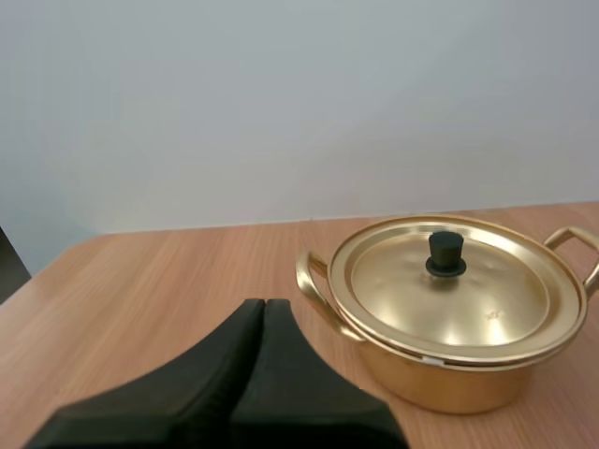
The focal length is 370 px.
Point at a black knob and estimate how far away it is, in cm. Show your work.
Position in the image: (445, 262)
Endpoints: (445, 231), (445, 276)
Size in pixels = 276 - 231 = 45 px
Real size ≈ 3.1 cm
Distance from the camera = focal length · real size / size in pixels = 370 · 3.1 / 45 = 25.5 cm
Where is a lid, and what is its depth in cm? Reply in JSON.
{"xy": [459, 290], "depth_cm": 24.1}
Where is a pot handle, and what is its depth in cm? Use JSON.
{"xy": [309, 261], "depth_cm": 27.6}
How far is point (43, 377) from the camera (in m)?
0.297
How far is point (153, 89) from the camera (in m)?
0.427
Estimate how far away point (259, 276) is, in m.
0.400
